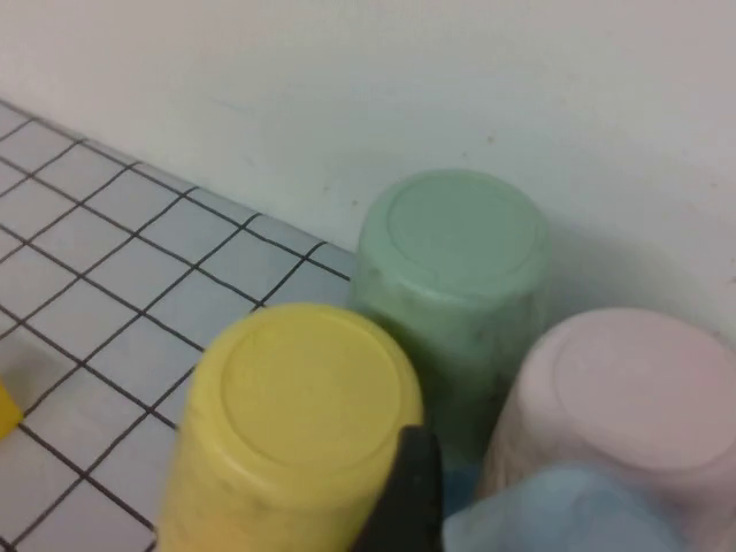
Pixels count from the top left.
Give the depth of pixel [661, 176] relative to the camera. Answer in a sentence. Answer: The camera is separated from pixel [661, 176] by 24.8 cm.
How long would a straight line from pixel [173, 206] to pixel [661, 176] be? Answer in a sentence. Answer: Measured in 3D, the distance from pixel [173, 206] to pixel [661, 176] is 24.9 cm.
Roughly how far is pixel [570, 25] from pixel [338, 169] in the actual scene? Answer in a sentence. Answer: The distance of pixel [570, 25] from pixel [338, 169] is about 13.3 cm.
Where along the depth axis is pixel [161, 469], counting from the camera? Answer in a sentence. Answer: Pixel [161, 469] lies at roughly 28.4 cm from the camera.
In this picture, how far from the camera is pixel [659, 260]? Answer in a sentence. Answer: From where the picture was taken, pixel [659, 260] is about 27.2 cm away.
Which of these is closer to the viewer: pixel [173, 206] or pixel [570, 25]? Answer in a sentence. Answer: Depth-wise, of pixel [173, 206] and pixel [570, 25], the nearer is pixel [570, 25].
When you look at this picture and think about how far things are from the camera, which would you say is nearer, pixel [589, 316] or pixel [338, 169]? Answer in a sentence. Answer: Between pixel [589, 316] and pixel [338, 169], the one more in the foreground is pixel [589, 316].
